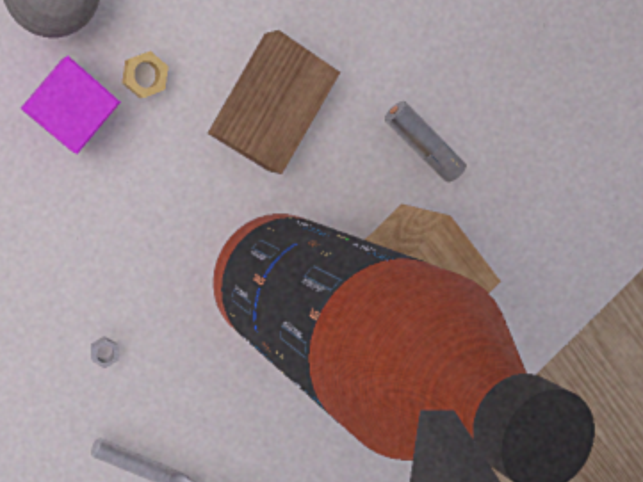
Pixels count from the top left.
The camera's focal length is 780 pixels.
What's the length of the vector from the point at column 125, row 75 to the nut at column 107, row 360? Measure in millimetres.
140 mm or so.
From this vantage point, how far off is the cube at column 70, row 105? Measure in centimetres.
Close to 32.7 cm.
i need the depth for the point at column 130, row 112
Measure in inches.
About 14.5 in from the camera.
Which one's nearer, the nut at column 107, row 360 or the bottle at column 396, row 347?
Should be the bottle.
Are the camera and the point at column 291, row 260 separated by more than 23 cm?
yes
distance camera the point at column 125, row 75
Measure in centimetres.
It's about 35.7 cm away.
